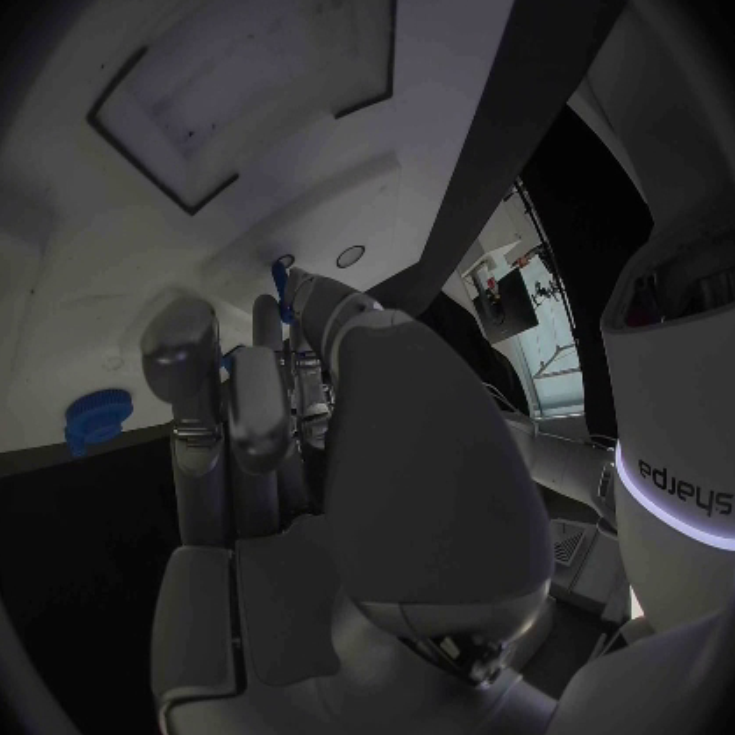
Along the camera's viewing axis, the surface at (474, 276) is 160.3 cm out.
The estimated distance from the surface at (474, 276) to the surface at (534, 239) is 130.6 cm.
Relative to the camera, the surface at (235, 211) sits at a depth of 8.2 cm.
